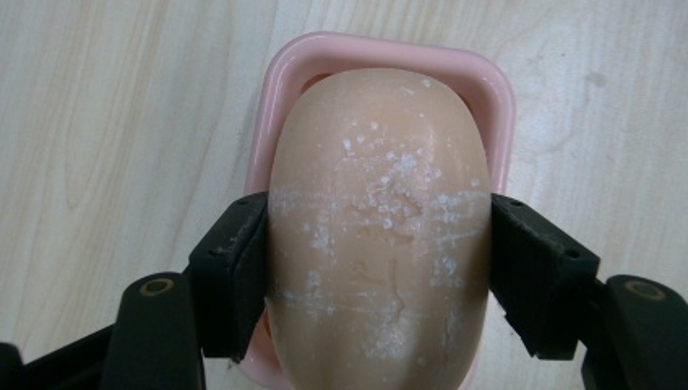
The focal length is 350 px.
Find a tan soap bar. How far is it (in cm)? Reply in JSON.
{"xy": [378, 212], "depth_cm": 7.4}
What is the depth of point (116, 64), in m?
0.158
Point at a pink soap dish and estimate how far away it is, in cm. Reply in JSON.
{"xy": [322, 54], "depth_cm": 12.2}
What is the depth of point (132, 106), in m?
0.157
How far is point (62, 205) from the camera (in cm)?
15.8
